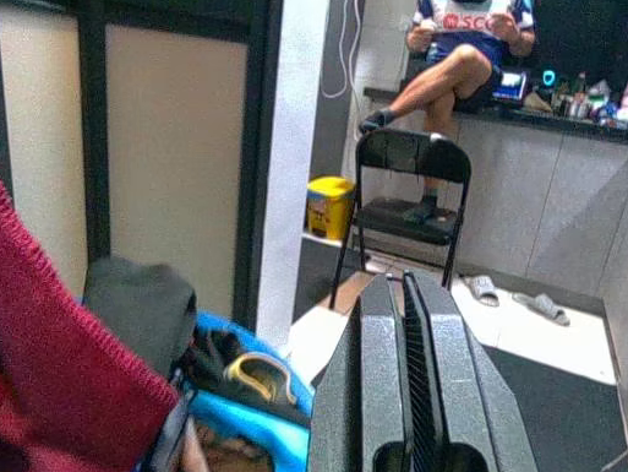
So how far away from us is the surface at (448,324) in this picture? about 0.085 meters
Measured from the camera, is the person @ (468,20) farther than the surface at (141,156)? yes
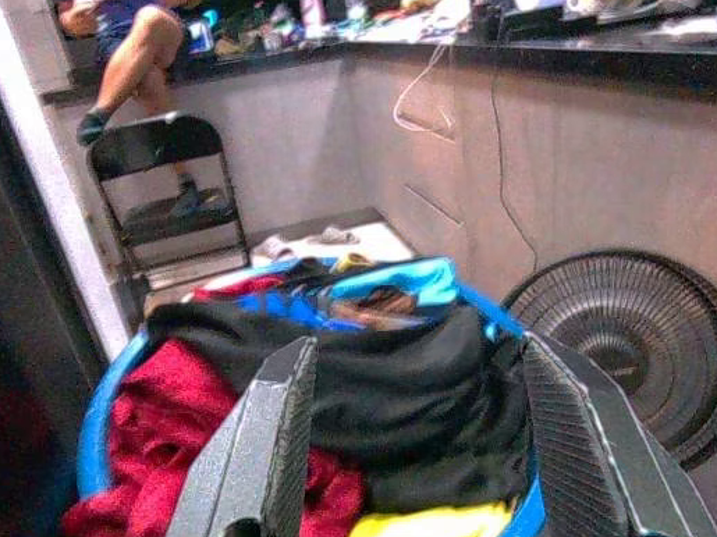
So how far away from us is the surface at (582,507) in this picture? about 0.079 meters
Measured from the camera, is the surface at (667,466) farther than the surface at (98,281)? no
